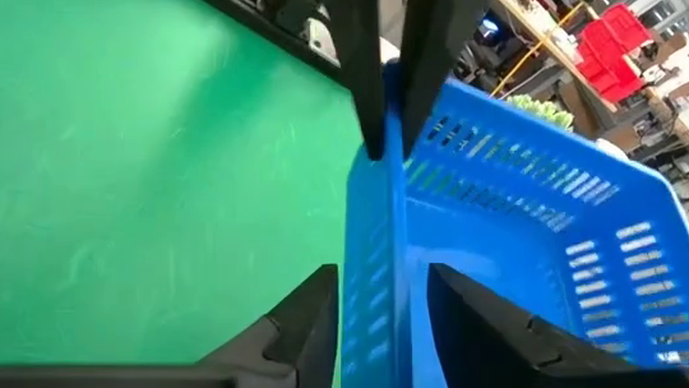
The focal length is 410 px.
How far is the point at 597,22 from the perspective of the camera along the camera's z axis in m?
2.350

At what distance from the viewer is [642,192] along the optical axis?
20.1 centimetres

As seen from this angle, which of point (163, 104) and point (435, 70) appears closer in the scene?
point (435, 70)

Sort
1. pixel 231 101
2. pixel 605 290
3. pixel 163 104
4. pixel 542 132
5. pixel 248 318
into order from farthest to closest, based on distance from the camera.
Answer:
pixel 231 101, pixel 163 104, pixel 248 318, pixel 605 290, pixel 542 132

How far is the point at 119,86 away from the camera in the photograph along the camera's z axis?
290mm

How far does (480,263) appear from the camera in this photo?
0.628 feet

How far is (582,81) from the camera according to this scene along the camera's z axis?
95.59 inches

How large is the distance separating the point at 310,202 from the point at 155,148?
0.421 ft

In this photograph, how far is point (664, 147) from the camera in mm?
3257

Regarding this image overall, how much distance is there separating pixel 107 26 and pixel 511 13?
225.9cm

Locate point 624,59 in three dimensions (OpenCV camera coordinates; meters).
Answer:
(1.610, -0.773, 2.393)

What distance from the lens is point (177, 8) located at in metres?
0.372

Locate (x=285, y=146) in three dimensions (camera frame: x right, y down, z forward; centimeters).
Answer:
(-5.3, -4.2, 36.7)

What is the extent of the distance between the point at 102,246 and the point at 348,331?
172mm

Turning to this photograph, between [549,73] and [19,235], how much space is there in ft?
10.014

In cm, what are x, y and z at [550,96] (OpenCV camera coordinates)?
(169.7, -80.2, 342.9)

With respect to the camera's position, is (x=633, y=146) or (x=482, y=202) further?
(x=633, y=146)

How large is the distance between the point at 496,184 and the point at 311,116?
0.826ft

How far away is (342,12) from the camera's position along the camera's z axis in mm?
101

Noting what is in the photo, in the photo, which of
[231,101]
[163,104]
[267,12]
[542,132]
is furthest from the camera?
[267,12]

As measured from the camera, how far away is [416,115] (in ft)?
0.390

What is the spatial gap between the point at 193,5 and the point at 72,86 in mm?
163
